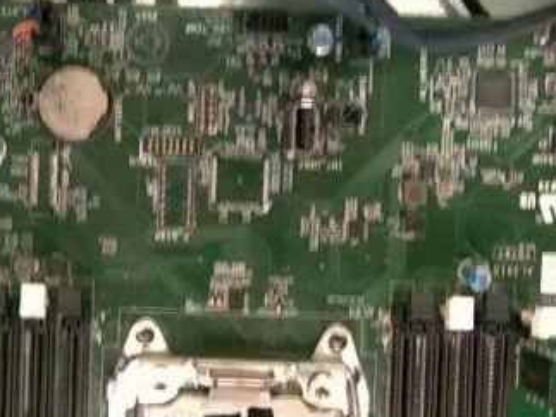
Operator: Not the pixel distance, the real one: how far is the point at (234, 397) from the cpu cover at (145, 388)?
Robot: ~1.0in.
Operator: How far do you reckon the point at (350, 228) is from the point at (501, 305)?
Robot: ~1.8in.
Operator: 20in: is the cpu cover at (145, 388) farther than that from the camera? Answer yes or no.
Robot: No.
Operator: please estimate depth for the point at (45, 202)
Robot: ~7.6in.
